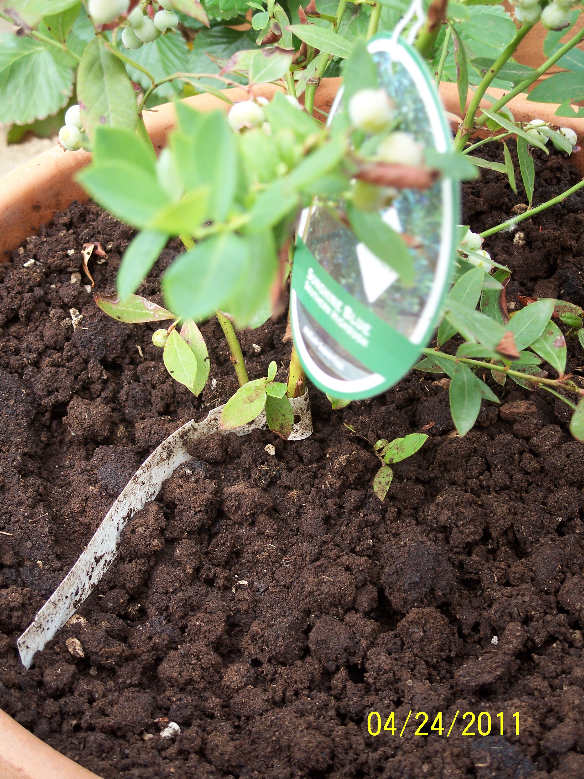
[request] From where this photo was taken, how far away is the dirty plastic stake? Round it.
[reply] The distance between the lens and the dirty plastic stake is 41 centimeters.
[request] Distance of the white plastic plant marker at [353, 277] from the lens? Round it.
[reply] The camera sees the white plastic plant marker at [353, 277] at a depth of 29 centimeters.
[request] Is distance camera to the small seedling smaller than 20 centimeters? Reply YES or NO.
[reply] NO
